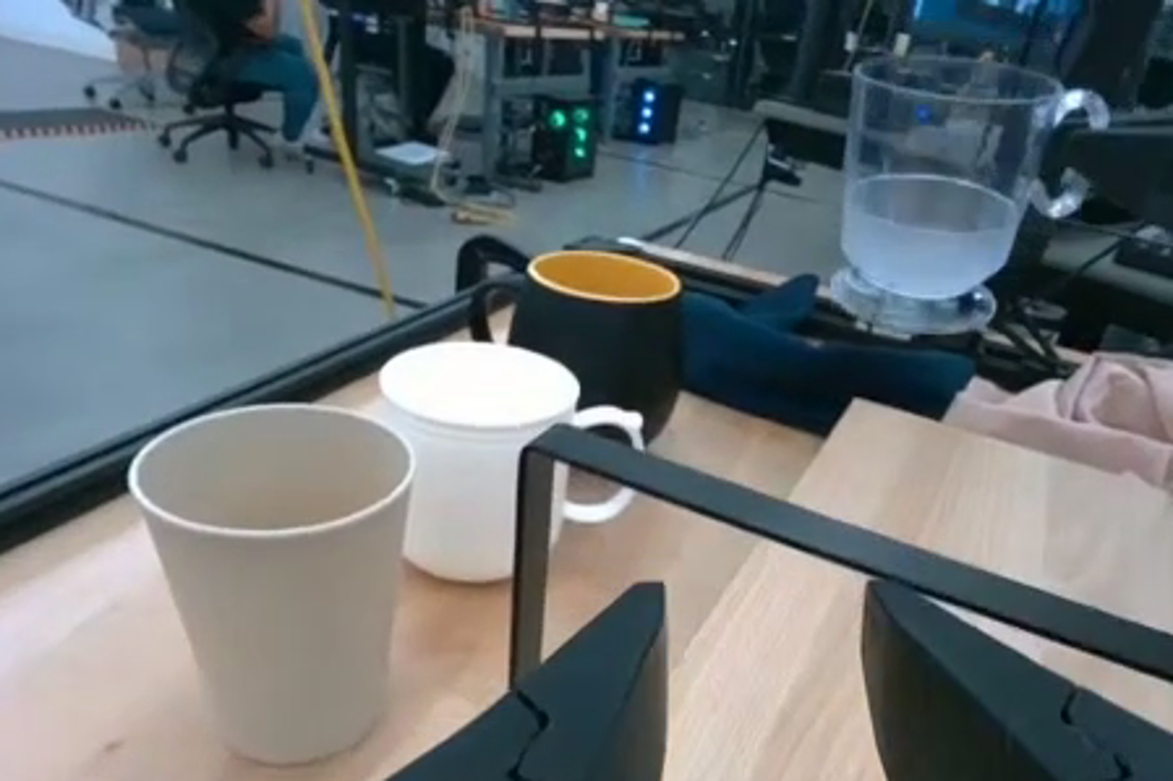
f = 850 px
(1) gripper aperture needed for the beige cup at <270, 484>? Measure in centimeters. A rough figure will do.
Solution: 7
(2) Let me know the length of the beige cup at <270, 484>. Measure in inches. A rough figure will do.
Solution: 5
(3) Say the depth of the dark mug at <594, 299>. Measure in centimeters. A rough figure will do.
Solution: 46
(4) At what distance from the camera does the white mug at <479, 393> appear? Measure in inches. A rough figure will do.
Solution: 15
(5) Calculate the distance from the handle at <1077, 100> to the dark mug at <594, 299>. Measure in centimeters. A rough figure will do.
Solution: 25
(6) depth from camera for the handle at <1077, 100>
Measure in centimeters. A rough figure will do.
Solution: 31
